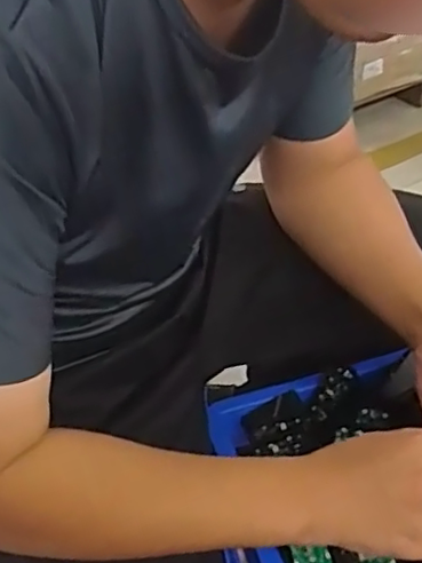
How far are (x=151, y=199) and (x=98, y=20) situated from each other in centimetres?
12.3

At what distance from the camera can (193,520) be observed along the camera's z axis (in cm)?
43.2

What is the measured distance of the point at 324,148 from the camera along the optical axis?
0.682 m

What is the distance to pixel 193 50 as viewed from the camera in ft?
1.364

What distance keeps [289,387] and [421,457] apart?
30.5cm

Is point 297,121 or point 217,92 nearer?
point 217,92

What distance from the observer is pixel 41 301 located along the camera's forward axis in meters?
0.394

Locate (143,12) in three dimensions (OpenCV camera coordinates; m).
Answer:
(-0.036, -0.143, 0.382)

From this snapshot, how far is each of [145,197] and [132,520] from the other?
0.682ft

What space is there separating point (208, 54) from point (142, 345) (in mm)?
276

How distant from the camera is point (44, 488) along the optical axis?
413mm

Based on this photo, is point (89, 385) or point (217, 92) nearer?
point (217, 92)

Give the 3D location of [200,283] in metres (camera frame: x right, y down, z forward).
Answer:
(-0.010, 0.002, 0.659)

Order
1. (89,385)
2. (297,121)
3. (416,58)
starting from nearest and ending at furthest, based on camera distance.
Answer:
1. (89,385)
2. (297,121)
3. (416,58)

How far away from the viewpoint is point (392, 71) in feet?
8.146

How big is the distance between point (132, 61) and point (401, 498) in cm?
31.9

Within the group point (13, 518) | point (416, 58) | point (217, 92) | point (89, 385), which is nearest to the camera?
point (13, 518)

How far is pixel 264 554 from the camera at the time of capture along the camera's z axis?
60.0 centimetres

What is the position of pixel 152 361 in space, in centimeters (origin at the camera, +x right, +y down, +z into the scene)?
(-5.3, 7.2, 62.3)

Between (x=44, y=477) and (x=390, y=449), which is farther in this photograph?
(x=390, y=449)

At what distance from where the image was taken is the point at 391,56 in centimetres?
242.0

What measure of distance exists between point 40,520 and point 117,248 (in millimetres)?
187

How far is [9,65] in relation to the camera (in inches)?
12.83
